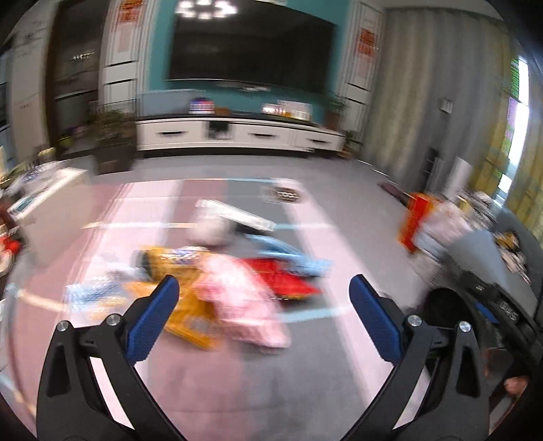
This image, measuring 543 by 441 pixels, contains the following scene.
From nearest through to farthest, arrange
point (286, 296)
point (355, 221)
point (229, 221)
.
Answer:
point (286, 296), point (229, 221), point (355, 221)

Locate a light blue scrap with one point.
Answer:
[288, 254]

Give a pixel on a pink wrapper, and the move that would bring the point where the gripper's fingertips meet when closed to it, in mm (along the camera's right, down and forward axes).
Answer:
(237,302), offset (-27, 53, 72)

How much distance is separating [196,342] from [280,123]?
1.960 meters

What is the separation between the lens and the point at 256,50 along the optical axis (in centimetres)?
154.8

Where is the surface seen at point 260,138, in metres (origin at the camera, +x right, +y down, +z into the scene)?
(-0.036, -0.754, 1.878)

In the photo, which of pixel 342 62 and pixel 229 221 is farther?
pixel 342 62

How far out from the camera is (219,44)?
142.9cm

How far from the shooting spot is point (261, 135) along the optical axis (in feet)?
6.125

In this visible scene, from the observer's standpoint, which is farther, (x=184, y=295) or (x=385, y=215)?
(x=385, y=215)

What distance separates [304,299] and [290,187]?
14.46 inches

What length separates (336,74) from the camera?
1.883 meters

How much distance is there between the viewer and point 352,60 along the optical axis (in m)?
1.796

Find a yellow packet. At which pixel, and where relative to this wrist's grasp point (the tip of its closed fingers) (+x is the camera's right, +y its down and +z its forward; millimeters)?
[185, 305], offset (-87, 61, 74)

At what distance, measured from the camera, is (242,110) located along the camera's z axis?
6.327ft

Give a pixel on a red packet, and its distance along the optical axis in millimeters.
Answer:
[282, 278], 290 millimeters

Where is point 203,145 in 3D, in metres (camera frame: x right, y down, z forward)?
(-0.548, -0.663, 1.766)

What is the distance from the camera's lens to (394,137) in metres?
2.004

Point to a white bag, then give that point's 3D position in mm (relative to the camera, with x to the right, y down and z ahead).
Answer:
(210, 231), at (-87, 21, 333)

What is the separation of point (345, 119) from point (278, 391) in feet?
8.938

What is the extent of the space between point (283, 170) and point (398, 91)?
5.895ft

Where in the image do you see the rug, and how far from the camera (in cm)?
(210, 380), 18.3 cm

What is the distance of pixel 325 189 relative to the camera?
160.5cm
